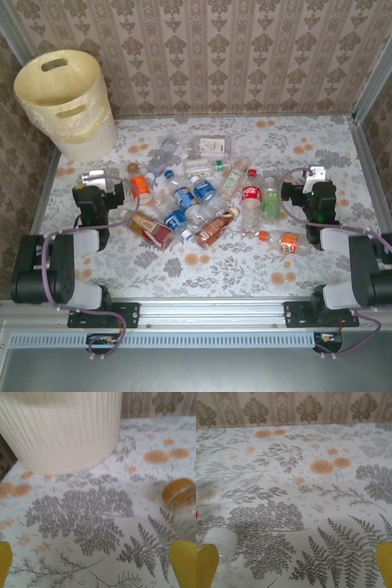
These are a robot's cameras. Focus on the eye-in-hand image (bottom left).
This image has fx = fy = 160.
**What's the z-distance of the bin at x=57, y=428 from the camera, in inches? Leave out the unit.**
8

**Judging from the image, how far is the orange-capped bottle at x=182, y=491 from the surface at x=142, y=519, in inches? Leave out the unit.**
2

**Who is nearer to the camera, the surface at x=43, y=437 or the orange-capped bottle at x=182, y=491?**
orange-capped bottle at x=182, y=491

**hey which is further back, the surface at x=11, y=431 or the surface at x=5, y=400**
surface at x=11, y=431

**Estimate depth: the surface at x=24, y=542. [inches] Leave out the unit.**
8

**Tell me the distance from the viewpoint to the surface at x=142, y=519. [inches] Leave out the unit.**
8

